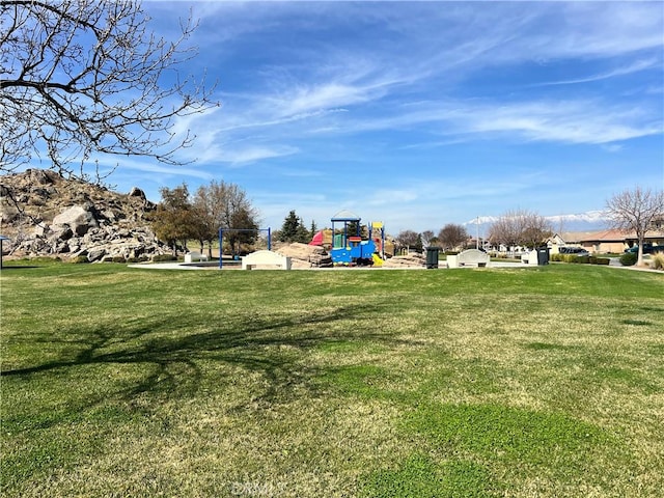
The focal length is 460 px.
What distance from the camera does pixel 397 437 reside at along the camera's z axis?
12.1ft

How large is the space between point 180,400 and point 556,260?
1602 inches

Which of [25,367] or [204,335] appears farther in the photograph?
[204,335]

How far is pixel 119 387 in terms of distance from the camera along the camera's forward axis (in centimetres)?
496

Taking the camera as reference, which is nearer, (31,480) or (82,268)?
(31,480)

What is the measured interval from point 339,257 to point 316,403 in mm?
25271

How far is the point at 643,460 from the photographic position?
3.33 metres

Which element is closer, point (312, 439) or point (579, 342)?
point (312, 439)

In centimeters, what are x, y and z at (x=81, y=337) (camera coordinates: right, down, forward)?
(-413, 146, 766)

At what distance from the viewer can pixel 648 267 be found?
3173 cm

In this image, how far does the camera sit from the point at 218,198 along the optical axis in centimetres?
4903

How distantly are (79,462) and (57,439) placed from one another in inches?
20.9

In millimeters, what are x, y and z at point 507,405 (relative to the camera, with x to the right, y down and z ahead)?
(1672, 1485, 4414)

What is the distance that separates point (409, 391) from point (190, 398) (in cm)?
221

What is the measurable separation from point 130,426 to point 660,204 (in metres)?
43.2

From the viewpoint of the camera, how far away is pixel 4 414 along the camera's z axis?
13.8 ft

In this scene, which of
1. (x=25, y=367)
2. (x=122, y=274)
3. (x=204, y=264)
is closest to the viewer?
(x=25, y=367)

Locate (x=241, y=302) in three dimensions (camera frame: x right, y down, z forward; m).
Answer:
(-2.47, 1.45, 12.62)

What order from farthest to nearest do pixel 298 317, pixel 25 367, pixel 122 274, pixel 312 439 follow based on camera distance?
pixel 122 274, pixel 298 317, pixel 25 367, pixel 312 439

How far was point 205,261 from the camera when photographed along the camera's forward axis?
36.2 m

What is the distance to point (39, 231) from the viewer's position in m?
47.0

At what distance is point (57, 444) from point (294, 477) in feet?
6.34

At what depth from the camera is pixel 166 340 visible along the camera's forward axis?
24.1ft
